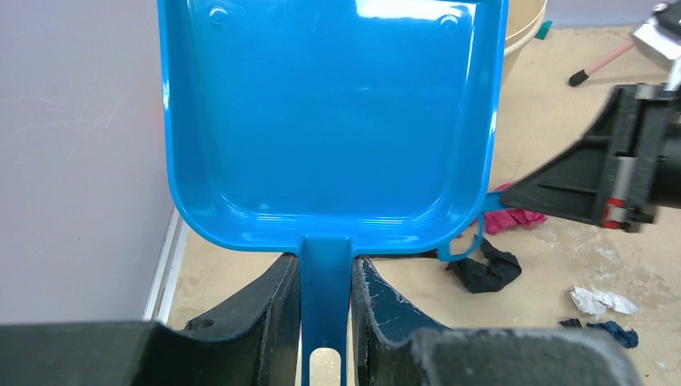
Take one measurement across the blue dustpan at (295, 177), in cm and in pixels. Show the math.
Real size ≈ 11.5 cm
Opposite edges: (168, 177), (488, 177)
Apparent size = 488 - 168 = 320 px
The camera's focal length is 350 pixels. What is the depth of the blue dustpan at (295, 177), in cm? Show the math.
Distance = focal length × real size / apparent size = 350 × 11.5 / 320 = 12.6 cm
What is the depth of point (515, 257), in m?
0.449
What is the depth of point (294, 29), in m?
0.130
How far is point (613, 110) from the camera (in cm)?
23.9
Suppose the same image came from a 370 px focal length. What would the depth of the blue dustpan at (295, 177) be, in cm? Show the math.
Distance = focal length × real size / apparent size = 370 × 11.5 / 320 = 13.3 cm
